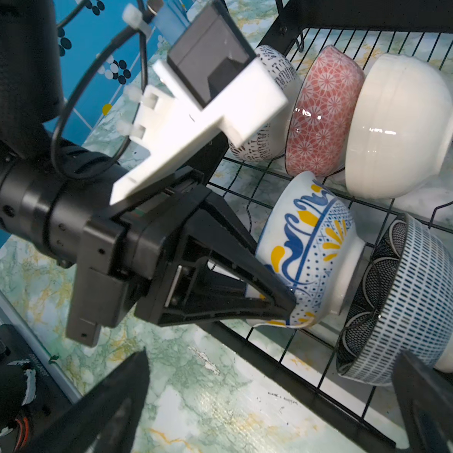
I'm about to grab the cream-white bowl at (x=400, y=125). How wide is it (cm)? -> About 7.5 cm, judging by the image.
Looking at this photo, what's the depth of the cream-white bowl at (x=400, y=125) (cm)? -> About 18.3 cm from the camera.
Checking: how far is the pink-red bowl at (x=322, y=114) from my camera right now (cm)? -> Close to 20.6 cm.
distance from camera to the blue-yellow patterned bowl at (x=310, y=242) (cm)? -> Around 15.4 cm.
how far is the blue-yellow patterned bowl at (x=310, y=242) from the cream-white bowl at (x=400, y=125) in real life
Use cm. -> Best guess: 10.8 cm.
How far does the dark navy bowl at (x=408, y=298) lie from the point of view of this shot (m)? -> It's 0.135 m away.
